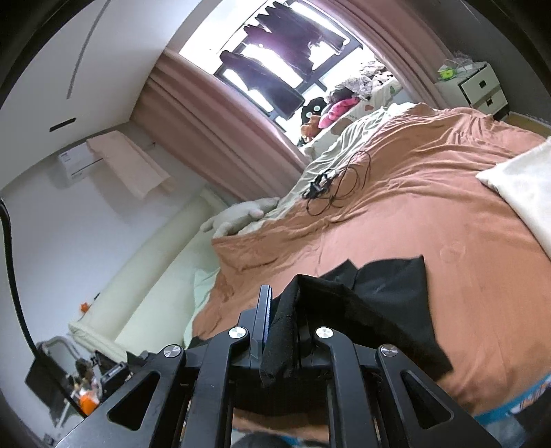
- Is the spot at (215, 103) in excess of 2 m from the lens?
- no
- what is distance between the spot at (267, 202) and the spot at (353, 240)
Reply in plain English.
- approx 1.06 m
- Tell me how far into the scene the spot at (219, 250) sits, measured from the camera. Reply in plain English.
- 1.33 m, roughly.
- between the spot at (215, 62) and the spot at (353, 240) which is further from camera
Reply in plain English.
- The spot at (215, 62), I'd say.
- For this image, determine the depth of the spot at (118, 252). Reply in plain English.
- The camera is 1.25 m from the spot at (118, 252).
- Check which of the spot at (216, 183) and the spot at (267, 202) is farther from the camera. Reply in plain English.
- My answer is the spot at (216, 183).
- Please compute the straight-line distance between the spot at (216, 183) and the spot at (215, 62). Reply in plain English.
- Best guess: 1.64 m.
